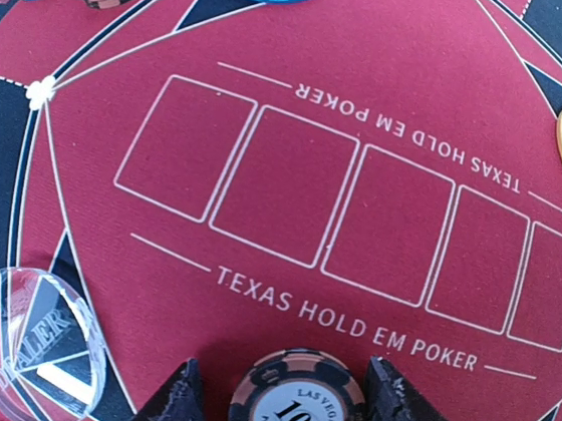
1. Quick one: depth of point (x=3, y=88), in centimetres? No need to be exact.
11 cm
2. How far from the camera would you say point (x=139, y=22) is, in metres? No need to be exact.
0.12 m
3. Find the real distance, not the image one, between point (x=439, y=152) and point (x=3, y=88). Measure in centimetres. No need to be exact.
19 cm
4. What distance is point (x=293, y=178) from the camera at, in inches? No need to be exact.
4 in
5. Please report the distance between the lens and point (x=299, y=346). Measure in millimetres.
98 mm
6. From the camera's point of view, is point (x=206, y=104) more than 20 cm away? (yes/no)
No
